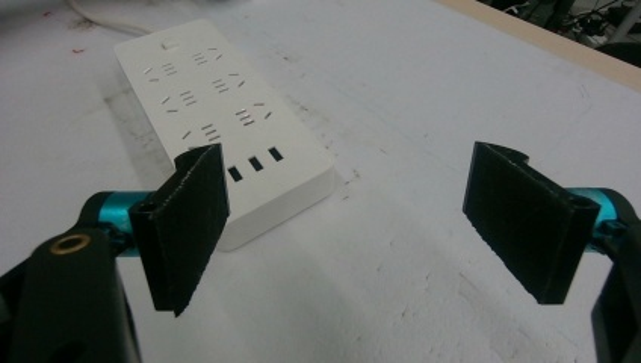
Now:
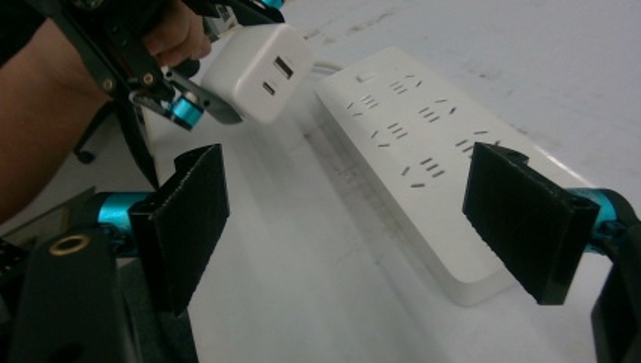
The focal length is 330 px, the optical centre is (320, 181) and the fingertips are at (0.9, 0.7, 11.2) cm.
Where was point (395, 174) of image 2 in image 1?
[176, 138]
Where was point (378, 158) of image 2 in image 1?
[165, 122]
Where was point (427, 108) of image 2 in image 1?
[220, 79]
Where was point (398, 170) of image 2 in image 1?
[180, 134]
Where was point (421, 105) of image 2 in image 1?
[215, 76]
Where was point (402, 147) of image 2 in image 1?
[189, 113]
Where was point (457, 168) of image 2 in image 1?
[231, 134]
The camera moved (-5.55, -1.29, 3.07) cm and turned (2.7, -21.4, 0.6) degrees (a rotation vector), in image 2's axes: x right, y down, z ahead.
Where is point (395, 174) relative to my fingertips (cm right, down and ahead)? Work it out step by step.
Match in image 1: (176, 138)
Lens distortion: small
Corrected for the turn = (176, 138) rotated by (-2.7, 21.4, -0.6) degrees = (308, 158)
Shift in x = 308 − 395 = -87 px
Pixels from centre = 308 − 320 = -12 px
Depth = (focal length × move right − pixels from centre × move ahead) / shift = (330 × (-5.55) − (-12) × 3.07) / (-87) = (-1831.5 − (-36.84)) / (-87) = -1794.66 / (-87) = 20.6 cm
Right of the camera = (x − centre x) × depth / focal length = (395 − 320) × 20.6 / 330 = 4.7 cm
Down from the camera = (y − centre y) × depth / focal length = (174 − 181) × 20.6 / 330 = -0.4 cm
From the fingertips = (right, down, depth) − fingertips = (4.7, -0.4, 20.6) − (0.9, 0.7, 11.2) = (3.8, -1.1, 9.4) cm
Between the fingers? no
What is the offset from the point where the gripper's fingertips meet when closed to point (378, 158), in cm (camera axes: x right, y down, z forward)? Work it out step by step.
Match in image 1: (165, 122)
Lens distortion: small
Corrected for the turn = (165, 122) rotated by (-2.7, 21.4, -0.6) degrees = (298, 144)
Shift in x = 298 − 378 = -80 px
Pixels from centre = 298 − 320 = -22 px
Depth = (focal length × move right − pixels from centre × move ahead) / shift = (330 × (-5.55) − (-22) × 3.07) / (-80) = (-1831.5 − (-67.54)) / (-80) = -1763.96 / (-80) = 22.0 cm
Right of the camera = (x − centre x) × depth / focal length = (378 − 320) × 22.0 / 330 = 3.9 cm
Down from the camera = (y − centre y) × depth / focal length = (158 − 181) × 22.0 / 330 = -1.5 cm
From the fingertips = (right, down, depth) − fingertips = (3.9, -1.5, 22.0) − (0.9, 0.7, 11.2) = (3.0, -2.2, 10.8) cm
Between the fingers? no
